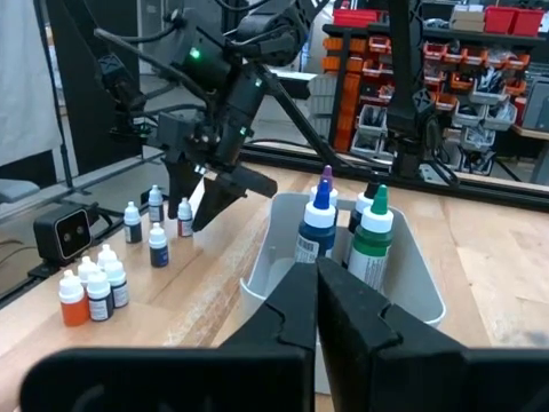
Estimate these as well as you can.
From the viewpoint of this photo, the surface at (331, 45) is 2.40 m away.
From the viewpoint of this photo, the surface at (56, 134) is 2.30 m away.
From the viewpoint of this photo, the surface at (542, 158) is 2.20 m away.
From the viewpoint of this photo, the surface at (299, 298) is 0.08 m away.
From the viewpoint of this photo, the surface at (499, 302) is 0.39 m away.
